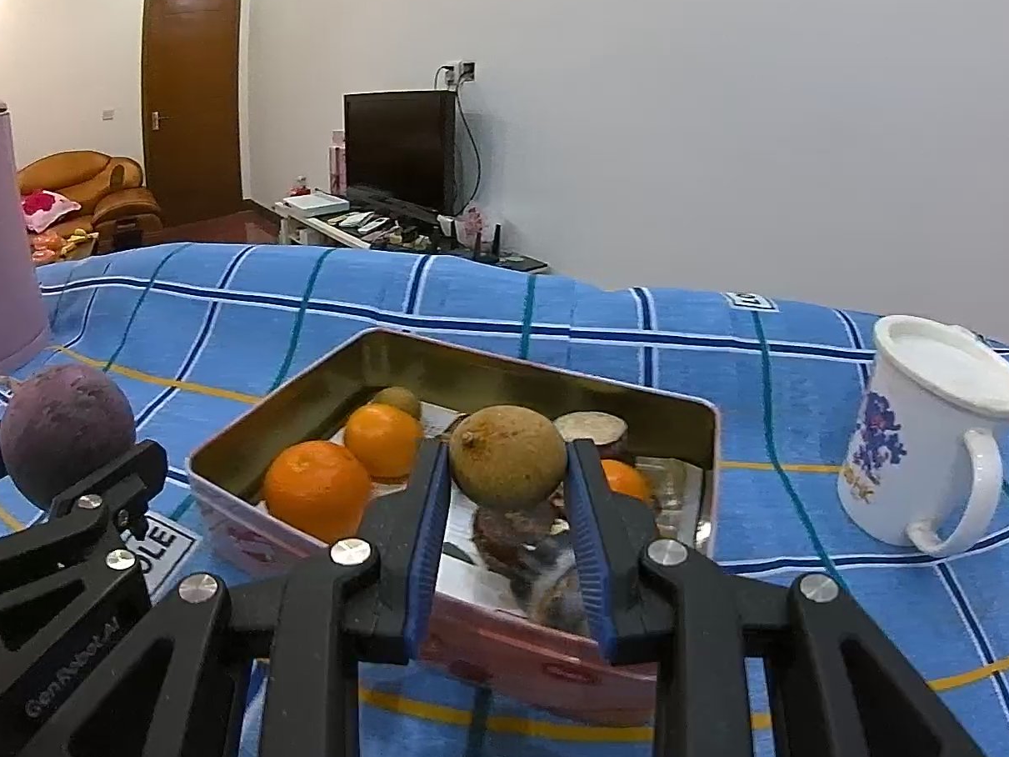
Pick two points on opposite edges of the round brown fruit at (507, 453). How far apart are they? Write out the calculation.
Physical size: about 2.4 cm
Edge pixels: (501, 405), (515, 510)
Size in pixels = sqrt((515 - 501)^2 + (510 - 405)^2) = 106 px
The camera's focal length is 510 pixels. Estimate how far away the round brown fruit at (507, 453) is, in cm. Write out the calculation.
Depth = focal length * physical size / size in pixels = 510 * 2.4 / 106 = 11.5 cm
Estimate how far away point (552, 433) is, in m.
0.11
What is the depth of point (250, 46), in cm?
351.9
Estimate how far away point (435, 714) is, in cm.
13.4
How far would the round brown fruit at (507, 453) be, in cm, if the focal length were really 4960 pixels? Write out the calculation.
Depth = focal length * physical size / size in pixels = 4960 * 2.4 / 106 = 112.3 cm
